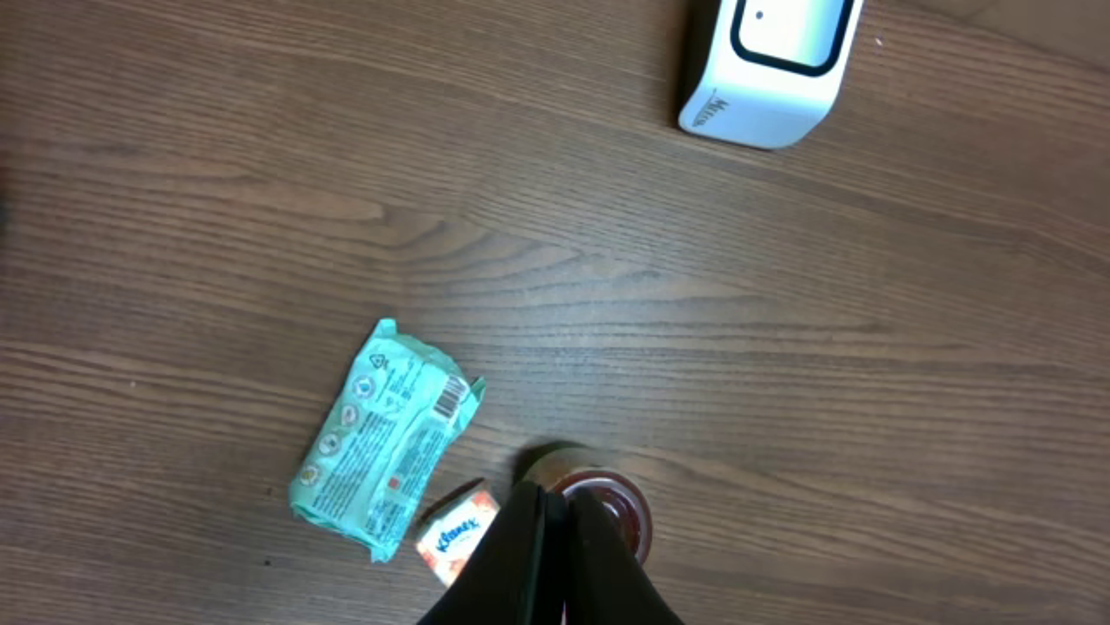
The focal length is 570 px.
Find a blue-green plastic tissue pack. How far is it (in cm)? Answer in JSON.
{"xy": [406, 405], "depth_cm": 33.2}
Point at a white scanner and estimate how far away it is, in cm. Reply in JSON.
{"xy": [765, 80], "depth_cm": 33.9}
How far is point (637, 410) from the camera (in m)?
0.379
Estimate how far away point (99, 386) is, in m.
0.321
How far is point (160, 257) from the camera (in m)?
0.331
